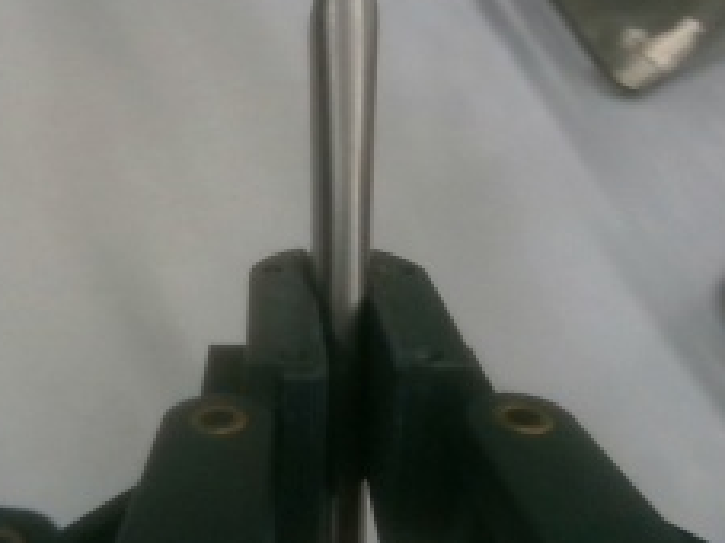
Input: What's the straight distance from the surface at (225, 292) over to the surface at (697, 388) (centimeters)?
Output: 12.6
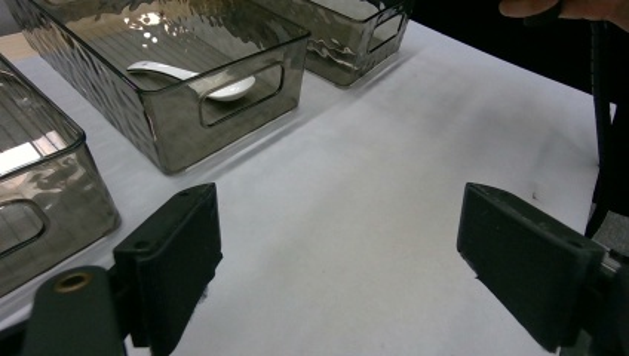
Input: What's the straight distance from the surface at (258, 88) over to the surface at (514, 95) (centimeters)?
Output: 32.6
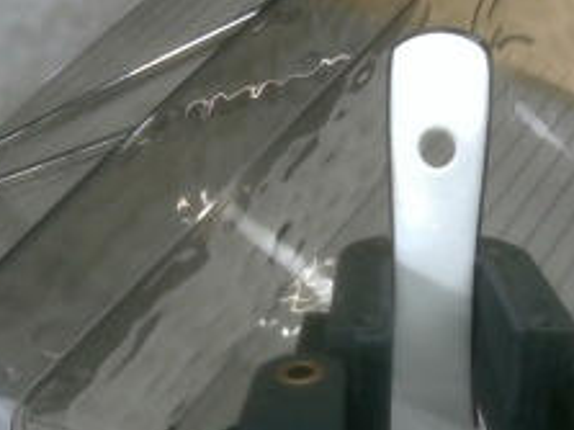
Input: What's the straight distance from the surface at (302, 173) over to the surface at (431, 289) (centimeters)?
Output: 12.5
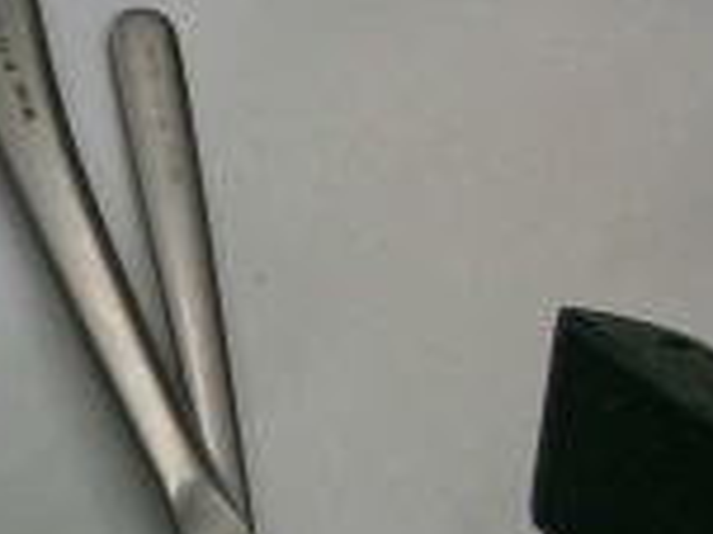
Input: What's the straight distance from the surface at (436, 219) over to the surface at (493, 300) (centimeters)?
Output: 1.8
